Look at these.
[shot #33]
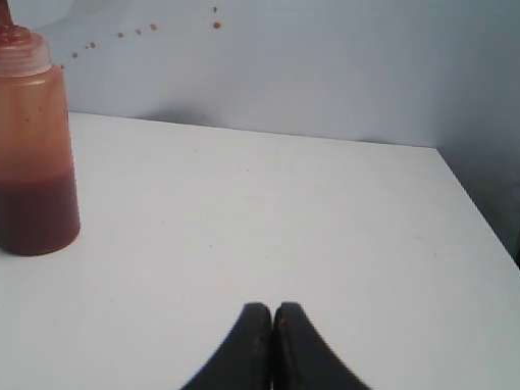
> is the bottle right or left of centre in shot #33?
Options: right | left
left
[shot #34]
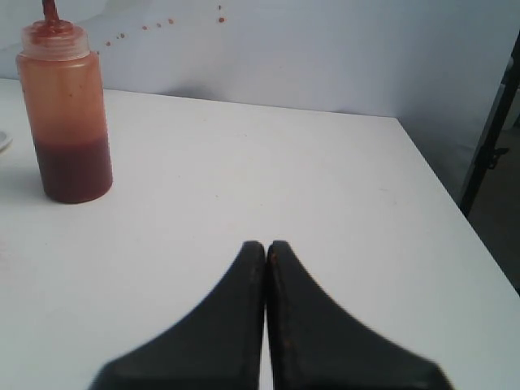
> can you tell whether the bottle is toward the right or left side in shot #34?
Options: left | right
left
